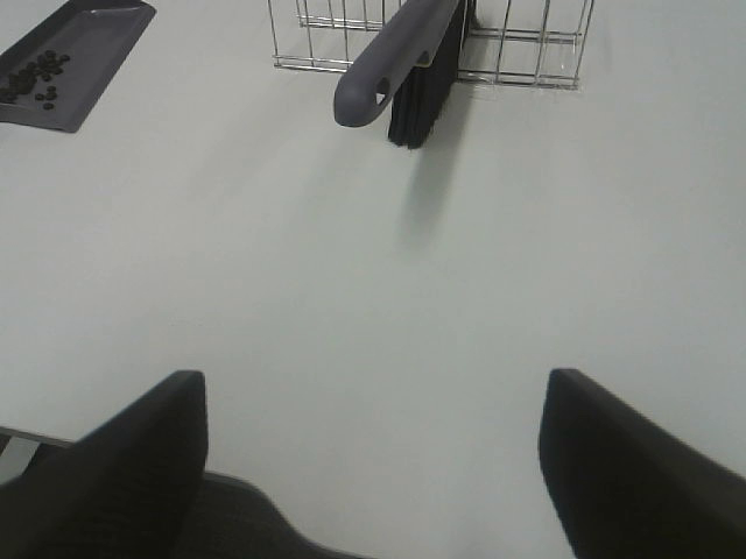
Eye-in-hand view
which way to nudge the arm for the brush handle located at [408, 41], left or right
Right!
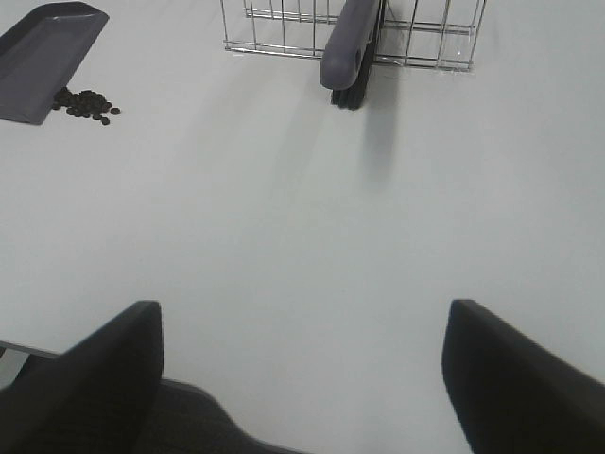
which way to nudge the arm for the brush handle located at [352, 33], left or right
Right!
